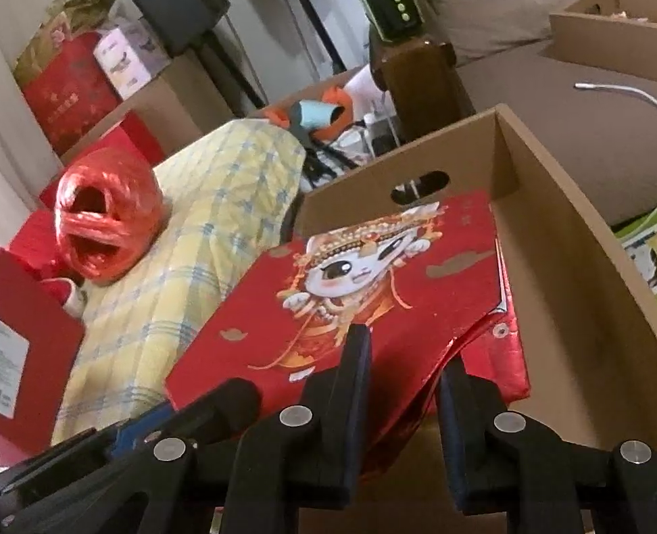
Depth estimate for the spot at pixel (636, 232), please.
0.442 m
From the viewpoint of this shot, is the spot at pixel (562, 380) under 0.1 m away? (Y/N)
N
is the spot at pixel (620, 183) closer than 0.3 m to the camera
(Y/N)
N
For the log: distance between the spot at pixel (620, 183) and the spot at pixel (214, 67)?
1.002 m
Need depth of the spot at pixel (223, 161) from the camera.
0.399 m
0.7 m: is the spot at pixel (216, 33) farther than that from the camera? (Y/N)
Y
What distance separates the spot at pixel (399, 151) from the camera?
0.430 m
